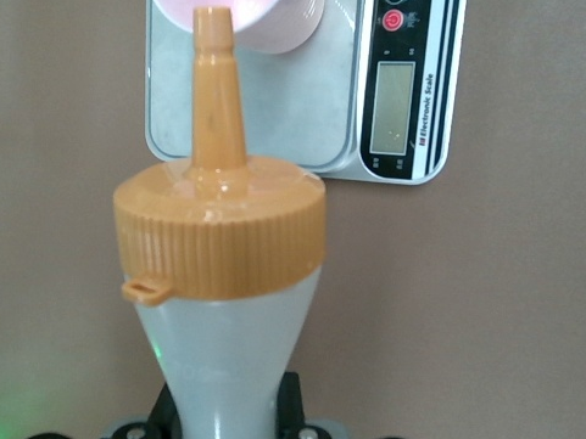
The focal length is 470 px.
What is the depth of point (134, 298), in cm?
9.8
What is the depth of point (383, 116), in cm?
28.5
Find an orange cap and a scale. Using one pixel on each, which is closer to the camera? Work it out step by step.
Orange cap: at (222, 223), depth ≈ 9.3 cm
Scale: at (355, 105), depth ≈ 27.7 cm
Comparison: 9.3 < 27.7
Closer to the camera: orange cap
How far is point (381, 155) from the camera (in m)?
0.288
